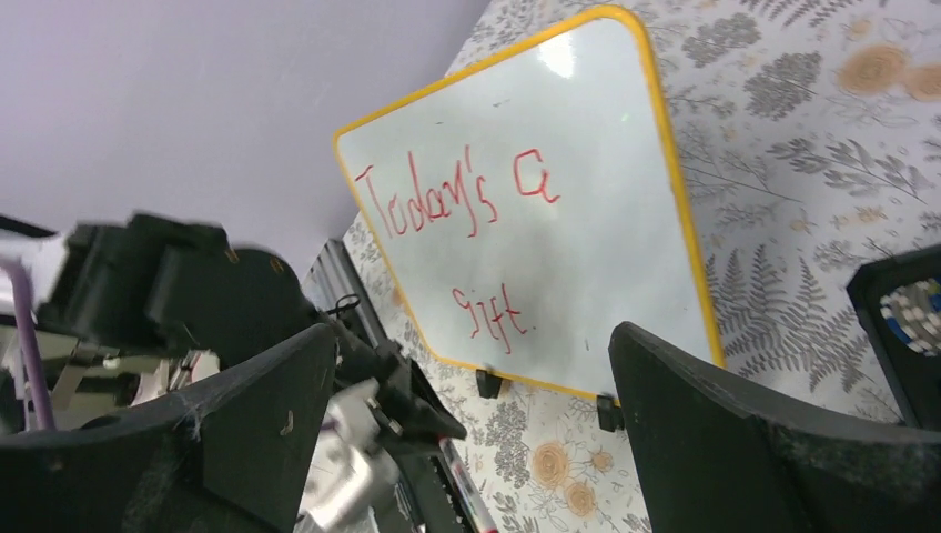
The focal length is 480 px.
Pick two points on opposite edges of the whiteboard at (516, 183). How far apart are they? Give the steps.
Actual size ≈ 27.6 cm
Edge pixels: (482, 62), (576, 393)
Apparent size = √((576 − 482)² + (393 − 62)²) = 344 px
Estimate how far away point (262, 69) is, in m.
0.748
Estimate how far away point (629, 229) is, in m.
0.298
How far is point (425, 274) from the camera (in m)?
0.493
